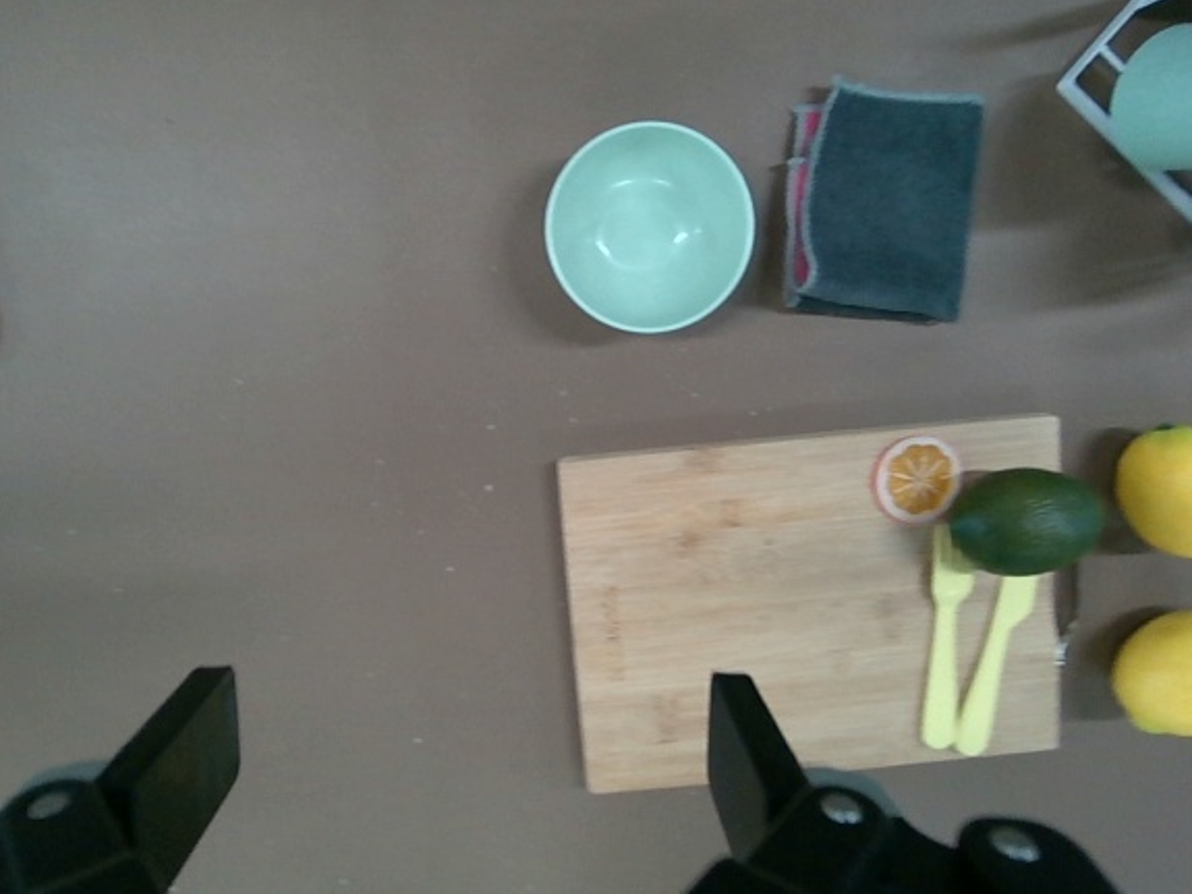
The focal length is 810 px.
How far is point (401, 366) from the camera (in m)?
0.529
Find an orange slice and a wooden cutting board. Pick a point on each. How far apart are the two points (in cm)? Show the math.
Orange slice: pixel (917, 473), depth ≈ 52.2 cm
Wooden cutting board: pixel (751, 556), depth ≈ 53.4 cm
Gap in the image plane ≈ 12.0 cm
Depth gap = 53.4 - 52.2 = 1.2 cm
Distance = √(gap in the image plane² + depth gap²) = √(12.0² + 1.2²) = 12.1 cm
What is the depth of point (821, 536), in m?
0.532
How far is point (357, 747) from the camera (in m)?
0.567
